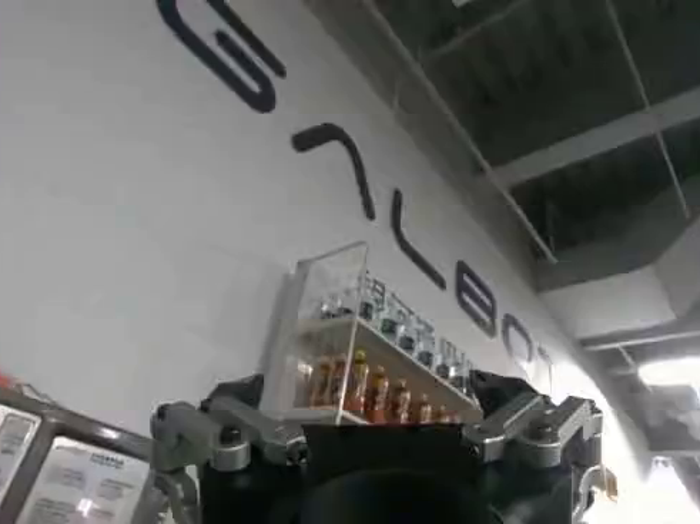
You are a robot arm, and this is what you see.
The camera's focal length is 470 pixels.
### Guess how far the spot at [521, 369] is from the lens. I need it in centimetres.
363.8 centimetres

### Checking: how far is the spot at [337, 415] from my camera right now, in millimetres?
1372 millimetres

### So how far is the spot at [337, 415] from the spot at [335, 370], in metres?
0.154 metres

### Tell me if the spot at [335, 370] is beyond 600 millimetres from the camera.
yep

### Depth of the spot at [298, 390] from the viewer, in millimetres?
1524 millimetres

